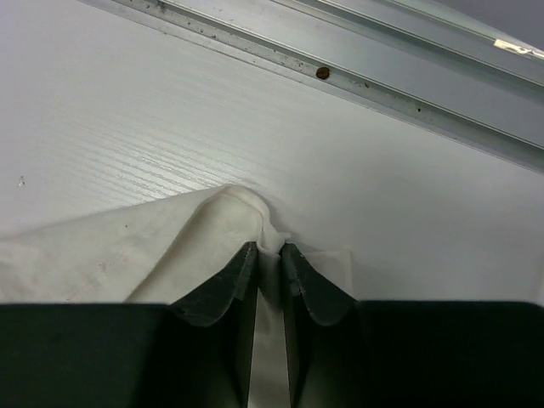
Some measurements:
<question>Which one is more distant from the lens: the surface at x=448, y=128 or the surface at x=52, y=269?</question>
<answer>The surface at x=448, y=128.</answer>
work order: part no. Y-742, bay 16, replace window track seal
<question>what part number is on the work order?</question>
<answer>the part number is Y-742.</answer>
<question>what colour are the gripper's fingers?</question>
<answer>black</answer>
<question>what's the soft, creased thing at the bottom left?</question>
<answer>it looks like a piece of cloth.</answer>
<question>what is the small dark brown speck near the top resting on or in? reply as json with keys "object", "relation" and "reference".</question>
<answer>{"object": "small dark brown speck", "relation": "in", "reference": "metal track"}</answer>
